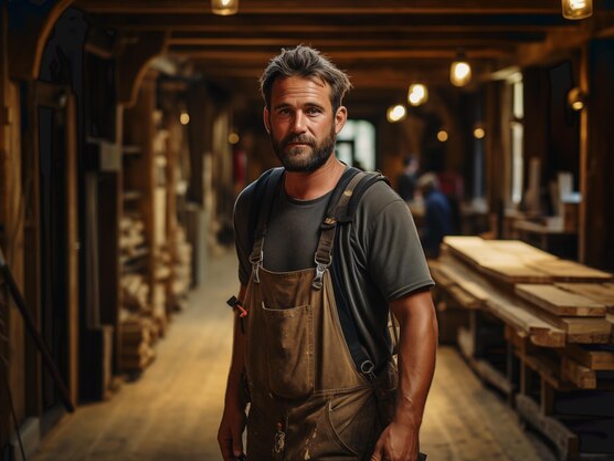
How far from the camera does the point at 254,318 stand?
9.69ft

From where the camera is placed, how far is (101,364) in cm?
752

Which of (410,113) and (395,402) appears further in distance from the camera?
(410,113)

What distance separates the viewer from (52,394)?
714 centimetres

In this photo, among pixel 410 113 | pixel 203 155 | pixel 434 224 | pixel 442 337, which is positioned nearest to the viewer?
pixel 442 337

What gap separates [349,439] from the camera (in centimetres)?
285

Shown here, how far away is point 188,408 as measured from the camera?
7262 millimetres

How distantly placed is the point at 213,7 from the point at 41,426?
2995 millimetres

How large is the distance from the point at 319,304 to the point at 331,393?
260mm

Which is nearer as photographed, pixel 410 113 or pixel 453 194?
pixel 453 194

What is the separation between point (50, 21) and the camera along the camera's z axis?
19.0 ft

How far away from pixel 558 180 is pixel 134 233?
4.81 metres

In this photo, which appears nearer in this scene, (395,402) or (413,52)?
(395,402)

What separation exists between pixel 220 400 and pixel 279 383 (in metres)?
4.76

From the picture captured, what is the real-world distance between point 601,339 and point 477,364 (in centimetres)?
361

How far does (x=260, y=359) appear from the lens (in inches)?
116

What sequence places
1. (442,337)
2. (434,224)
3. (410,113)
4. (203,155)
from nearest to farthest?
(442,337), (434,224), (203,155), (410,113)

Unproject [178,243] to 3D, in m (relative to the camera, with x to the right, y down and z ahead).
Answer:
(-1.63, 0.17, 12.32)

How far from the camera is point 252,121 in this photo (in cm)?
2675

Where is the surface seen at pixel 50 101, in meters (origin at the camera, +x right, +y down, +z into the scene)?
(-1.77, -0.89, 6.71)

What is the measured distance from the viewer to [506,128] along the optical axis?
1331 centimetres

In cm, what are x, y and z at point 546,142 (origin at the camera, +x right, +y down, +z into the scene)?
(289, -107, 1176)

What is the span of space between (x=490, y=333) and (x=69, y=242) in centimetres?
383
